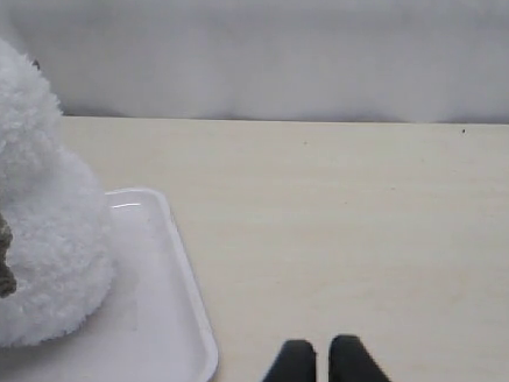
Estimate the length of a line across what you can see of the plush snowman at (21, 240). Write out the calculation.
Real size ≈ 17.1 cm
Edges: (21, 54), (21, 345)
Size in the image = 345 − 54 = 291 px
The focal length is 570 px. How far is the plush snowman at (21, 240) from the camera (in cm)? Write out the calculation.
Depth = focal length × real size / size in the image = 570 × 17.1 / 291 = 33.5 cm
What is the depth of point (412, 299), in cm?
42.0
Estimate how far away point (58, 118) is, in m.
0.319
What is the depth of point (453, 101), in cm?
67.6
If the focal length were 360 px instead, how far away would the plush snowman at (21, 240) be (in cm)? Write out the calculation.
Depth = focal length × real size / size in the image = 360 × 17.1 / 291 = 21.2 cm
